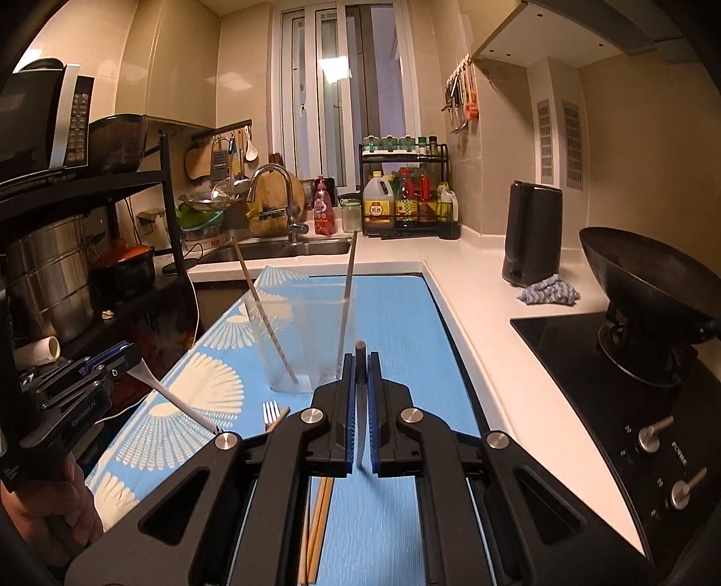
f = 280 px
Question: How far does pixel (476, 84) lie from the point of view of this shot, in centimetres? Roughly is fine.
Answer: 66 centimetres

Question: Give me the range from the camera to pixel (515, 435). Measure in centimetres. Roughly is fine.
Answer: 22 centimetres

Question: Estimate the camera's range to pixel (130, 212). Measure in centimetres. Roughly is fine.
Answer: 77 centimetres

